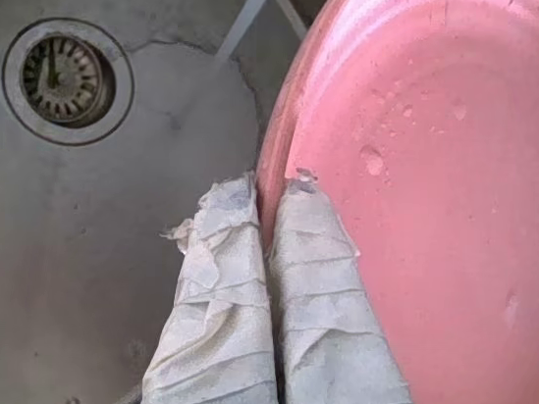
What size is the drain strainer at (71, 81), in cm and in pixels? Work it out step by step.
Physical size ≈ 11.6 cm
Edge pixels: (3, 81), (132, 81)
Apparent size = 132 − 3 = 129 px
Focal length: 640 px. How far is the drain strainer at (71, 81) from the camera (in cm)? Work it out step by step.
Distance from the camera = focal length × physical size ÷ apparent size = 640 × 11.6 ÷ 129 = 57.6 cm
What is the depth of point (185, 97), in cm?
61.4
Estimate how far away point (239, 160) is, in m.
0.619
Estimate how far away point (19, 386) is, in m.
0.534
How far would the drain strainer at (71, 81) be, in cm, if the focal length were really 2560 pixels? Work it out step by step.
Distance from the camera = focal length × physical size ÷ apparent size = 2560 × 11.6 ÷ 129 = 230.2 cm
